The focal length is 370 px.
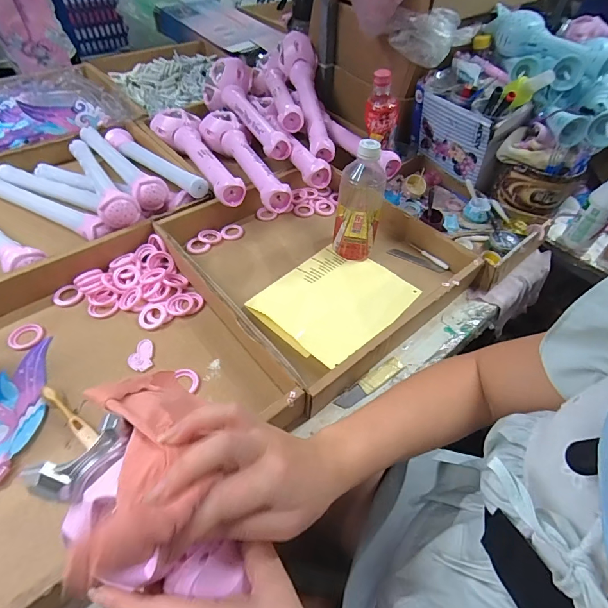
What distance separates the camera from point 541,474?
0.792 ft

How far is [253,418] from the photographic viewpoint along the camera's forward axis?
280 millimetres

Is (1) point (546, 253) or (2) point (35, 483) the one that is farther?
(1) point (546, 253)

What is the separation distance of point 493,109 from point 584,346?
0.501 meters

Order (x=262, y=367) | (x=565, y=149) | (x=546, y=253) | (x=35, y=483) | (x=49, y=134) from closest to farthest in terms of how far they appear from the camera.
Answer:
(x=35, y=483), (x=262, y=367), (x=565, y=149), (x=546, y=253), (x=49, y=134)

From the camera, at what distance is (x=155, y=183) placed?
0.590m

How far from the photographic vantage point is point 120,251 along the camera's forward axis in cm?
56.6

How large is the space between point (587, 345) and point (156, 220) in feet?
1.850

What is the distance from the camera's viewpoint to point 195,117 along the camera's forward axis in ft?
2.500

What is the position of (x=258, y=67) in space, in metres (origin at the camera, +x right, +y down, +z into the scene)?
(-0.104, -0.551, 0.839)

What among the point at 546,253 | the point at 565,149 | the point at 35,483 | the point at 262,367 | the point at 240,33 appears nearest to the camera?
the point at 35,483

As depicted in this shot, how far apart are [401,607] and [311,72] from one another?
2.841ft

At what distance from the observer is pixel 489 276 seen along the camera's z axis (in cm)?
55.3

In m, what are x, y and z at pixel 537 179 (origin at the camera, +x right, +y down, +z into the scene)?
(0.398, -0.212, 0.597)

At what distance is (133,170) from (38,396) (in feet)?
1.221

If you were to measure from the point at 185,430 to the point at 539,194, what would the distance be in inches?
26.06

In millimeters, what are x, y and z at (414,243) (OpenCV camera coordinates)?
(192, -106, 627)

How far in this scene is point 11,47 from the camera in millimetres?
861

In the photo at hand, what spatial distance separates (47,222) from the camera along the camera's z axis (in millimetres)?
633

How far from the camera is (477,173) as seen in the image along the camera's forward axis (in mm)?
660

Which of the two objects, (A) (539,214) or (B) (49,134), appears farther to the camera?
(B) (49,134)

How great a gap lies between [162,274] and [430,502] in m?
0.449

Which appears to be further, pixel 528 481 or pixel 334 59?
pixel 334 59
